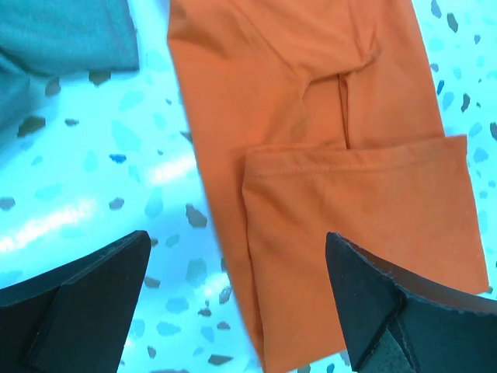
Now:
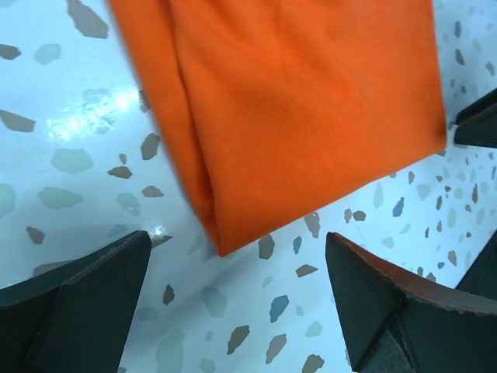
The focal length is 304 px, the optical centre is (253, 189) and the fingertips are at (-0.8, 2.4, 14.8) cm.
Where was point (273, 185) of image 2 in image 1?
[309, 331]
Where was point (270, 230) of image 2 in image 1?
[305, 364]
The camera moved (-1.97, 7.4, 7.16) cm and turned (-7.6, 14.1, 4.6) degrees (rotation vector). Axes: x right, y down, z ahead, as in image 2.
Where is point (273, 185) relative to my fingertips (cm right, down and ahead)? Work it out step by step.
Match in image 1: (309, 331)
Lens distortion: small
Without the rotation = (309, 331) rotated by (7.6, -14.1, -4.6) degrees = (242, 281)
Parallax in y = 281 − 185 = 96 px
Pixels from centre = 281 − 189 = 92 px
Depth = (focal length × move down − pixels from centre × move ahead) / parallax = (304 × 7.4 − 92 × 7.16) / 96 = (2249.6 − 658.72) / 96 = 1590.88 / 96 = 16.6 cm
Right of the camera = (x − centre x) × depth / focal length = (273 − 253) × 16.6 / 304 = 1.1 cm
Down from the camera = (y − centre y) × depth / focal length = (185 − 189) × 16.6 / 304 = -0.2 cm
Offset = (right, down, depth) − fingertips = (1.1, -0.2, 16.6) − (-0.8, 2.4, 14.8) = (1.9, -2.6, 1.8) cm
Between the fingers? no
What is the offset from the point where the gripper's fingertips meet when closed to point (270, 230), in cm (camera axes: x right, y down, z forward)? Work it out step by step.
Match in image 1: (305, 364)
Lens distortion: small
Without the rotation = (305, 364) rotated by (7.6, -14.1, -4.6) degrees = (240, 310)
Parallax in y = 310 − 230 = 80 px
Pixels from centre = 310 − 189 = 121 px
Depth = (focal length × move down − pixels from centre × move ahead) / parallax = (304 × 7.4 − 121 × 7.16) / 80 = (2249.6 − 866.36) / 80 = 1383.24 / 80 = 17.3 cm
Right of the camera = (x − centre x) × depth / focal length = (270 − 253) × 17.3 / 304 = 1.0 cm
Down from the camera = (y − centre y) × depth / focal length = (230 − 189) × 17.3 / 304 = 2.3 cm
Offset = (right, down, depth) − fingertips = (1.0, 2.3, 17.3) − (-0.8, 2.4, 14.8) = (1.8, -0.1, 2.5) cm
Between the fingers? no
